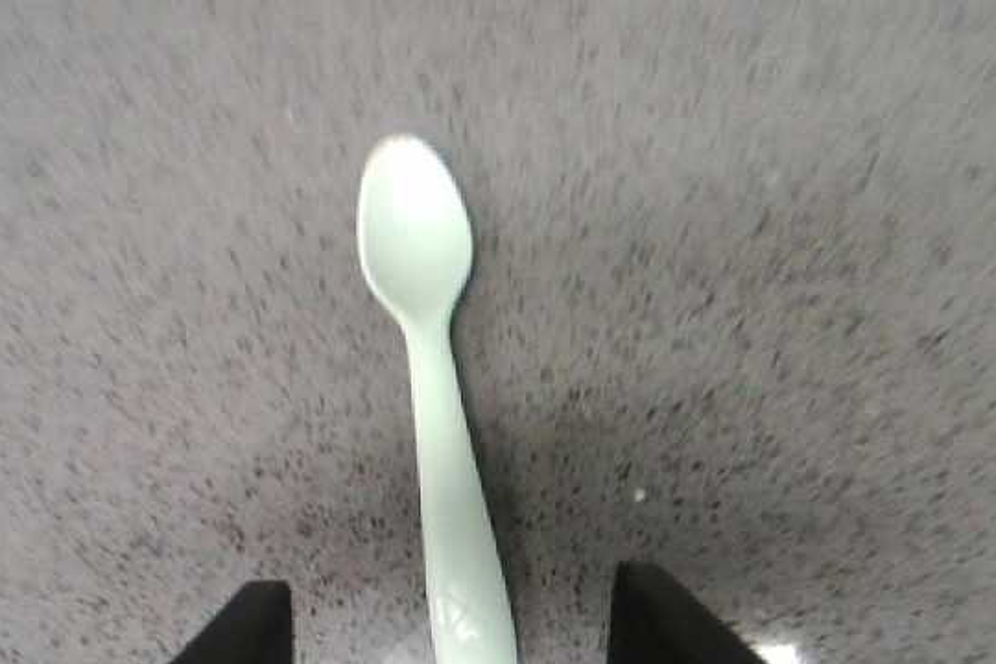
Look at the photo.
(1) Give the depth of the pale mint plastic spoon seen at (412, 213) relative to the camera.
Solution: 10.3 inches
(2) I need to point straight at the pale mint plastic spoon seen at (412, 213). How much left/right, how much up/down?
Solution: 0.3 inches to the left, 1.1 inches up
